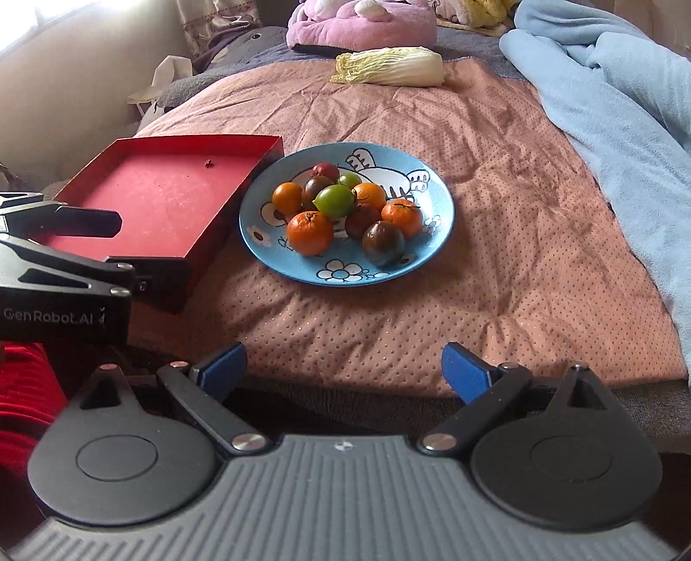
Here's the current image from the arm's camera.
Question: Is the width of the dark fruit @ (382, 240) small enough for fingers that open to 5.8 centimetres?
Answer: Yes.

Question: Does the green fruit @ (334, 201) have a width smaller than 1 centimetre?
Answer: No.

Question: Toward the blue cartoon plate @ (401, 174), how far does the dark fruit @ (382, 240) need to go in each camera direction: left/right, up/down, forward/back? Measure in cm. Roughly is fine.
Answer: 3 centimetres right, 8 centimetres up and 9 centimetres forward.

